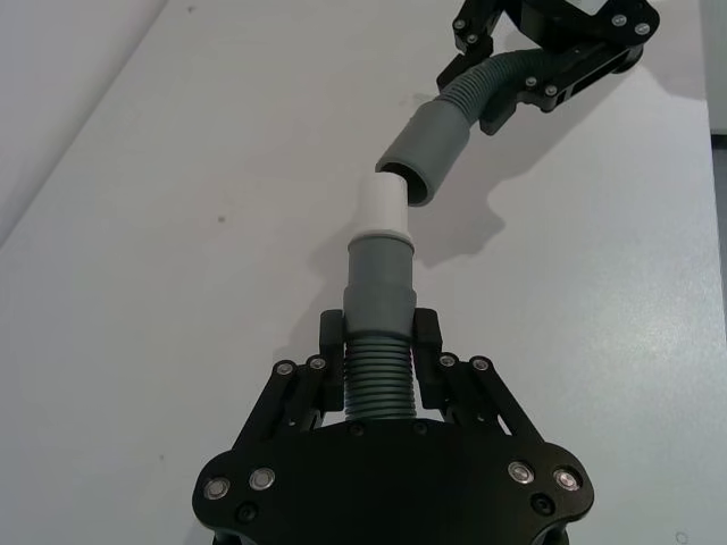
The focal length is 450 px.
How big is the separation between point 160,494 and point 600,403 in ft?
0.760

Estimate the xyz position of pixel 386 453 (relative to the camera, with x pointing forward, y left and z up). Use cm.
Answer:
(10.3, -0.6, -4.1)

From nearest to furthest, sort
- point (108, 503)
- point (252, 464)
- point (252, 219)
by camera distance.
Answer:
point (252, 464)
point (108, 503)
point (252, 219)

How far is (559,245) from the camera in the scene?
0.302 meters

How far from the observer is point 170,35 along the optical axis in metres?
0.425

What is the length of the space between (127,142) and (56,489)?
0.806 ft

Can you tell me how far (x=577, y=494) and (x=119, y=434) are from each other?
21.8 cm

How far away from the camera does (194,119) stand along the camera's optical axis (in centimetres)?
35.9

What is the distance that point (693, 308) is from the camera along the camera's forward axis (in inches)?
11.05

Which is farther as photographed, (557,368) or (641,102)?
(641,102)

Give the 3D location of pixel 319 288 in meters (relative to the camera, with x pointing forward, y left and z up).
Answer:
(0.277, 0.026, -0.009)

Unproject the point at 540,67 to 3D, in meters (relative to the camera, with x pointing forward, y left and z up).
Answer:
(0.204, -0.082, 0.095)

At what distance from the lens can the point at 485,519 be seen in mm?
93

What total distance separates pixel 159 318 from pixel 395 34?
1.157 ft

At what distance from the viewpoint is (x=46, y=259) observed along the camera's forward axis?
282mm

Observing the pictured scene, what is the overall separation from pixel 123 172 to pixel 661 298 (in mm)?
380

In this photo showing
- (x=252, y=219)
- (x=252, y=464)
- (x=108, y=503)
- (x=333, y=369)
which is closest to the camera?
(x=252, y=464)

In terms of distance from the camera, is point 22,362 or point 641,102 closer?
point 22,362

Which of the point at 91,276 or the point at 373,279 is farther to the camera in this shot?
the point at 91,276

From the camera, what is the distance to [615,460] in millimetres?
227

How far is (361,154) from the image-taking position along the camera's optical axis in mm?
342

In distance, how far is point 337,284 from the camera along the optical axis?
0.918ft

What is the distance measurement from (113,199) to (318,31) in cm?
26.3
